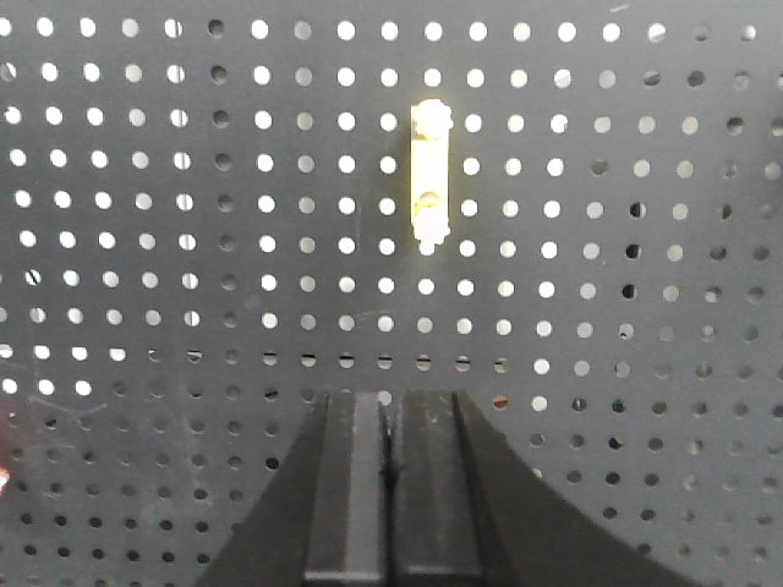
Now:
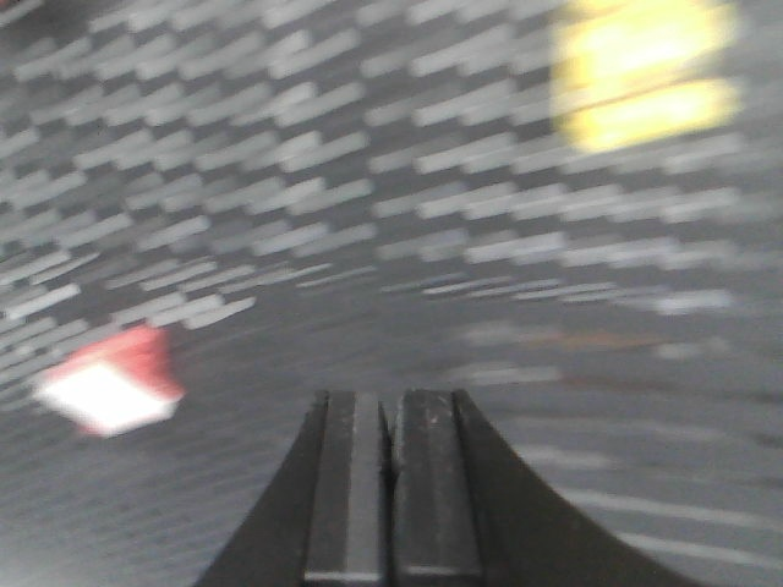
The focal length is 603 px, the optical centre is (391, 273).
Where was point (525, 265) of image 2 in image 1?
[347, 333]
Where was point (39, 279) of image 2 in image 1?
out of view
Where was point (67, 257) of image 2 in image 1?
out of view
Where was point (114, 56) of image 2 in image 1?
out of view
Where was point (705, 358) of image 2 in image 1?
[491, 404]
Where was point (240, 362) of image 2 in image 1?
[91, 433]
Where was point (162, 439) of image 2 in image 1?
[10, 516]
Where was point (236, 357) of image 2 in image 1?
[87, 429]
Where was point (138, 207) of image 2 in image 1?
out of view
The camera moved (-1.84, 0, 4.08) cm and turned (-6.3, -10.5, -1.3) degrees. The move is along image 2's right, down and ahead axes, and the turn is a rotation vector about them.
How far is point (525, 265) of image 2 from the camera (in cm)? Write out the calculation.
Same point in image 1: (347, 333)
Lens distortion: small
With the camera's turn undone = (347, 333) rotated by (6.3, 10.5, 1.3) degrees = (457, 267)
Shift in x = 457 - 525 = -68 px
Pixels from centre = 457 - 391 = 66 px
Depth = (focal length × move right - pixels from centre × move ahead) / shift = (603 × (-1.84) - 66 × 4.08) / (-68) = (-1109.52 - 269.28) / (-68) = -1378.8 / (-68) = 20.3 cm
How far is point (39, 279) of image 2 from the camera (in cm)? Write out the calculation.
Same point in image 1: out of view, so can't triangulate
Depth by eye ≈ 25.5 cm
